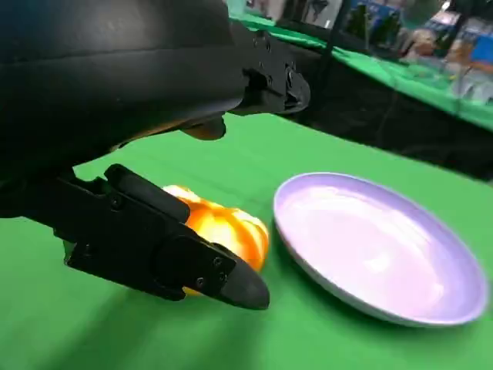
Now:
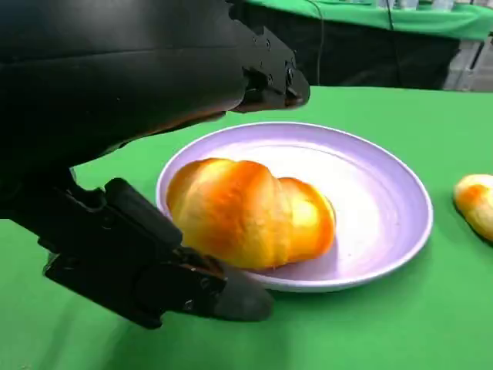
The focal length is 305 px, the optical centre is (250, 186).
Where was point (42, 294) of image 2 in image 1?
hidden
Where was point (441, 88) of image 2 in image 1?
[490, 180]
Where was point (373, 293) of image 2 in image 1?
[428, 337]
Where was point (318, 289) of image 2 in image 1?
[396, 318]
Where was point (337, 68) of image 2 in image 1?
[397, 135]
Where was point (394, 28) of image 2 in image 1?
[460, 116]
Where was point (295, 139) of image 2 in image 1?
[371, 196]
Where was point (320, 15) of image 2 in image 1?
[394, 86]
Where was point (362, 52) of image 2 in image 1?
[424, 127]
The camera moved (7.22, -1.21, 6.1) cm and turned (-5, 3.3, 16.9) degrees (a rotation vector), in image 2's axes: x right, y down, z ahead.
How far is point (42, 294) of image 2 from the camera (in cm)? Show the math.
In image 1: hidden, so can't triangulate
Depth by eye ≈ 17.9 cm
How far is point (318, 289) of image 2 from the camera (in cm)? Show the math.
In image 1: (396, 318)
Lens distortion: small
Corrected for the turn = (396, 318) rotated by (5, -3.3, -16.9) degrees = (398, 242)
Disparity in x = 398 - 318 = 80 px
Pixels from centre = 398 - 250 = 148 px
Depth = (focal length × move right - pixels from centre × move ahead) / disparity = (305 × 7.22 - 148 × 6.1) / 80 = (2202.1 - 902.8) / 80 = 1299.3 / 80 = 16.2 cm
